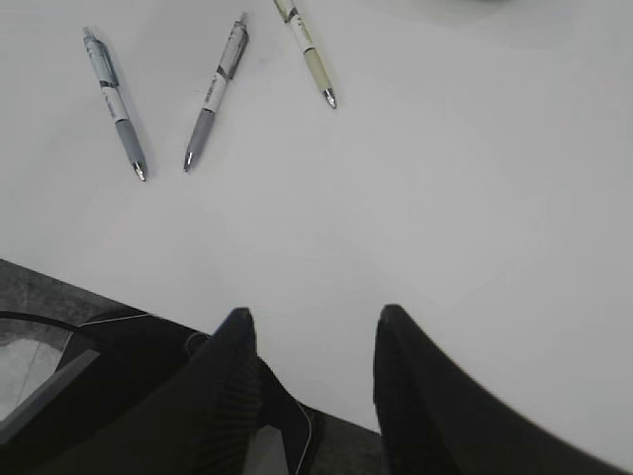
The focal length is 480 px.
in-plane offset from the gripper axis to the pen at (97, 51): 17.9 cm to the left and 3.0 cm up
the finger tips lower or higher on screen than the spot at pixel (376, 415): higher
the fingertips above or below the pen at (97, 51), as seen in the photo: below
